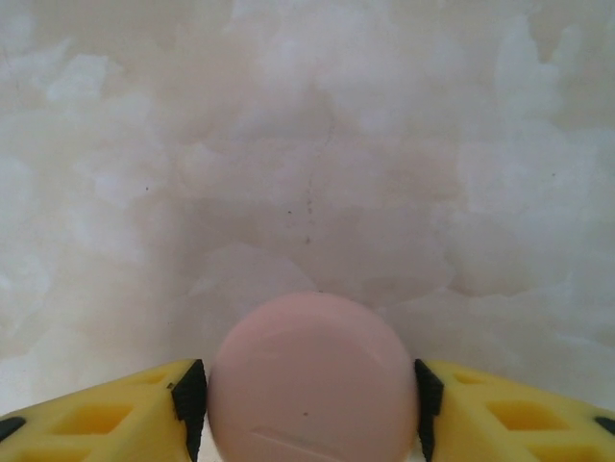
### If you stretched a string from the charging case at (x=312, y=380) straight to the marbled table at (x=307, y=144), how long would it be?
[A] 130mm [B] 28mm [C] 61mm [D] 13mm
C

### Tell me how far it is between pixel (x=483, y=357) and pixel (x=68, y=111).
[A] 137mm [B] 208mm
A

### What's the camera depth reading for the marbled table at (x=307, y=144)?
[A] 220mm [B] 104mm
B

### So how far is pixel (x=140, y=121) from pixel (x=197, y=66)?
23mm

